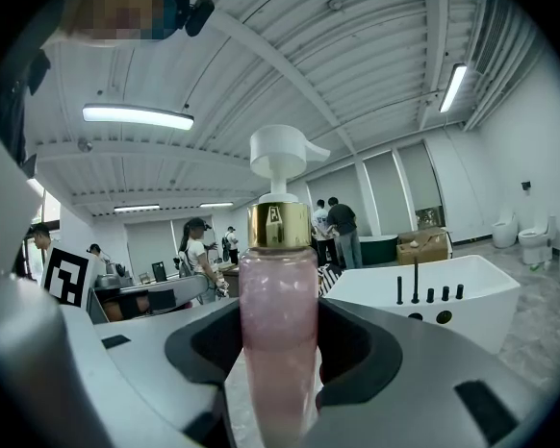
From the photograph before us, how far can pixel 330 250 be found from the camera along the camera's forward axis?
2.936 m

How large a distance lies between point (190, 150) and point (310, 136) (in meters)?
2.161

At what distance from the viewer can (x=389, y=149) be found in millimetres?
2723

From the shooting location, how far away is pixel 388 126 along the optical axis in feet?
7.401

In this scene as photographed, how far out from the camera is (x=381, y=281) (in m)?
1.070

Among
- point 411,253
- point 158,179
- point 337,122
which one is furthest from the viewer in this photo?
point 158,179

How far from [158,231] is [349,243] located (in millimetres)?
5883

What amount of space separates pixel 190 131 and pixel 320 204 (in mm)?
2708

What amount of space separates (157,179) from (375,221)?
504.4 cm

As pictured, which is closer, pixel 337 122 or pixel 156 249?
pixel 337 122

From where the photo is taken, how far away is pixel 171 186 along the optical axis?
302.1 centimetres

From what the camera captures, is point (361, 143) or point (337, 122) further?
point (361, 143)

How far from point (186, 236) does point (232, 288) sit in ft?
3.664

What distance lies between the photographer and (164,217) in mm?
4421

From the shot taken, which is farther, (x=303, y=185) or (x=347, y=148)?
(x=303, y=185)

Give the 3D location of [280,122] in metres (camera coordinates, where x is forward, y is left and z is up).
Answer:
(2.006, 0.000, 1.586)

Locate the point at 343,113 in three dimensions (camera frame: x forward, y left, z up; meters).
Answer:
(1.938, -1.038, 1.823)

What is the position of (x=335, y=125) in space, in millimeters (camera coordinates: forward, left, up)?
(2038, -899, 1631)

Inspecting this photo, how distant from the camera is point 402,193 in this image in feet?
8.885

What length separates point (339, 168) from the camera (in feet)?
11.910

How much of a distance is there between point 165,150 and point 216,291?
2.091m

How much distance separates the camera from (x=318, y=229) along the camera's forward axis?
2.909m

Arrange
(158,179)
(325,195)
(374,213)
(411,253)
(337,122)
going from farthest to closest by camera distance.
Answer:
(325,195) > (374,213) > (158,179) > (337,122) > (411,253)
